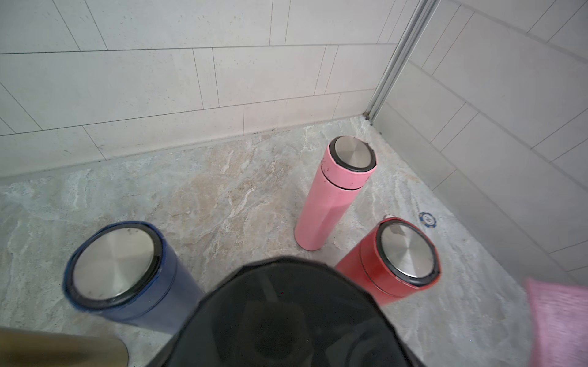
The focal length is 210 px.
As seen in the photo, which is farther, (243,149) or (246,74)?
(243,149)

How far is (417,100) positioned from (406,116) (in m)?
0.050

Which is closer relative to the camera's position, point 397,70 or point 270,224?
point 270,224

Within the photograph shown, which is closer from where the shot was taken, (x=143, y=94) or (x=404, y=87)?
(x=143, y=94)

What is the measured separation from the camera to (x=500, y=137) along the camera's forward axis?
0.446 metres

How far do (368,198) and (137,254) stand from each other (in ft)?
1.544

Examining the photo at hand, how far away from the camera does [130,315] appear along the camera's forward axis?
14.7cm

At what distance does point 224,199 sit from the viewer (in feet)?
1.449

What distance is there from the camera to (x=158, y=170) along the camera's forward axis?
45.6 cm

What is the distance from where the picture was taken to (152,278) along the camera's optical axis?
0.477ft

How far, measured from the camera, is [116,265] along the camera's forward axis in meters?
0.143

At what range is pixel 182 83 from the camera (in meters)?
0.424

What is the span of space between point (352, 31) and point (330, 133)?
234mm

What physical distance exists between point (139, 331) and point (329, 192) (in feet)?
1.092

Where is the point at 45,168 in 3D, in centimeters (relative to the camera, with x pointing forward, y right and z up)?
(42.9, -50.3, 4.7)

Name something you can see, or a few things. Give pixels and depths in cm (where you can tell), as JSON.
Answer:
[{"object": "blue thermos", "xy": [120, 270], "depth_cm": 14.2}, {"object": "dark thermos", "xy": [286, 318]}]

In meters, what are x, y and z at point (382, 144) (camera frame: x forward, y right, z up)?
(0.629, 0.299, 0.137)

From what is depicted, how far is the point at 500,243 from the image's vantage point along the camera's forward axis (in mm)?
486
